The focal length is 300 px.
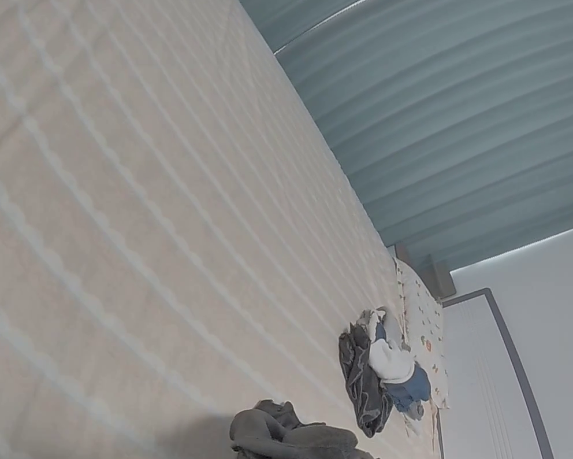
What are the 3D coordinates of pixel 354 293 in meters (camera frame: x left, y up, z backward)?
(-0.200, -0.186, -0.860)

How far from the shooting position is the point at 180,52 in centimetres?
61.6

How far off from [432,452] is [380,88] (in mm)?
1742

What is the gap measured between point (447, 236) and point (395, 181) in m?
0.514

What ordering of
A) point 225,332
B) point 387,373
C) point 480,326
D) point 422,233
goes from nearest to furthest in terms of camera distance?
point 225,332 → point 387,373 → point 480,326 → point 422,233

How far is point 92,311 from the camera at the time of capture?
26.3cm

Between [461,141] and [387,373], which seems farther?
[461,141]

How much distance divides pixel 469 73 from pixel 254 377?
1705mm

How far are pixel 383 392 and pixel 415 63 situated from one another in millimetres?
1534

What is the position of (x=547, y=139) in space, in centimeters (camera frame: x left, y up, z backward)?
(-143.0, 60.3, -132.1)

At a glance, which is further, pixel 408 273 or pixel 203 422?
pixel 408 273

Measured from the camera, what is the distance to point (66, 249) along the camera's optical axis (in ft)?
0.882

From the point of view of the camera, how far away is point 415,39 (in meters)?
1.345

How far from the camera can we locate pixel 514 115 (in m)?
1.340

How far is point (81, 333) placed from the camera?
0.800ft

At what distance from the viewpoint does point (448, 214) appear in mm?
1708

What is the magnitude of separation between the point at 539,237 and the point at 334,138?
1.471 meters

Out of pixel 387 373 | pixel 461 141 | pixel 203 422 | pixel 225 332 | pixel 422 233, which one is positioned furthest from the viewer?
pixel 422 233

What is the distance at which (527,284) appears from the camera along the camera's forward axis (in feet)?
4.458

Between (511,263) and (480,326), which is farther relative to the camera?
(511,263)

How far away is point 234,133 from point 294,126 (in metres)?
0.445

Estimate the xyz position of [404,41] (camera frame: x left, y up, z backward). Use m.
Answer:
(-0.545, 0.978, -1.365)

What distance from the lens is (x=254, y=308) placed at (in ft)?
1.530
